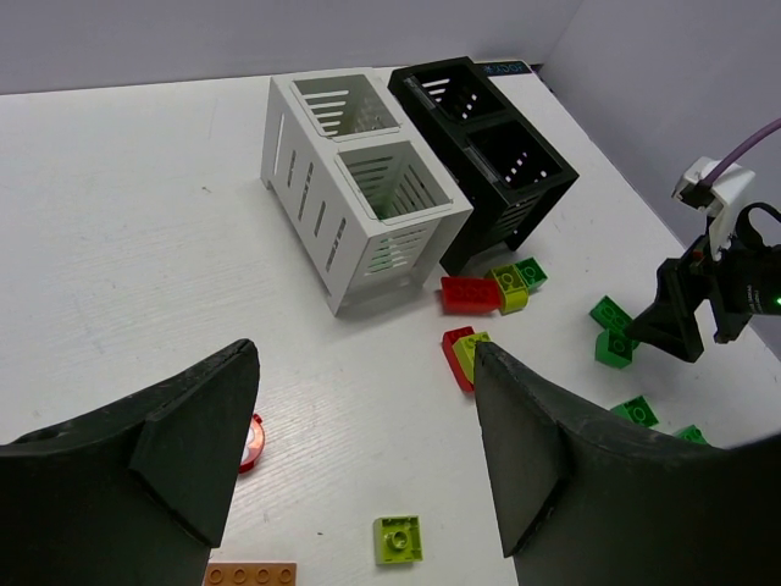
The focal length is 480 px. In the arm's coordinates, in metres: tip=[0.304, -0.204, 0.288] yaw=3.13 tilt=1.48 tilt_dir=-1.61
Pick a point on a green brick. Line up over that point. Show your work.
Green brick: at (397, 534)
Going straight down, the gripper lands at: (273, 509)
Gap right in the picture ≈ 0.096 m
Gap up in the picture ≈ -0.015 m
Picture right, in the arm's axes = (cos(yaw), sin(yaw)) = (cos(3.13), sin(3.13)) = (-1.000, 0.012)
Picture up, in the arm's axes = (-sin(yaw), cos(yaw)) = (-0.012, -1.000)
Move = gap right · picture right + gap up · picture up = 0.096 · (-1.000, 0.012) + (-0.015) · (-0.012, -1.000) = (-0.096, 0.016) m
Goal = tip + move = (0.304, -0.204) + (-0.096, 0.016) = (0.208, -0.188) m
Length of the move = √((-0.096)² + 0.016²) = 0.097 m
Lined up before the move (within 0.02 m)? 0.097 ≥ 0.02, so no
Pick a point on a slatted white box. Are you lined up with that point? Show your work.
Slatted white box: at (343, 158)
Going straight down, the gripper lands at: (273, 509)
Gap right in the picture ≈ 0.011 m
Gap up in the picture ≈ 0.256 m
Picture right, in the arm's axes = (cos(yaw), sin(yaw)) = (cos(3.13), sin(3.13)) = (-1.000, 0.012)
Picture up, in the arm's axes = (-sin(yaw), cos(yaw)) = (-0.012, -1.000)
Move = gap right · picture right + gap up · picture up = 0.011 · (-1.000, 0.012) + 0.256 · (-0.012, -1.000) = (-0.014, -0.256) m
Goal = tip + move = (0.304, -0.204) + (-0.014, -0.256) = (0.290, -0.460) m
Length of the move = √((-0.014)² + (-0.256)²) = 0.256 m
Lined up (within 0.02 m)? 0.256 ≥ 0.02, so no
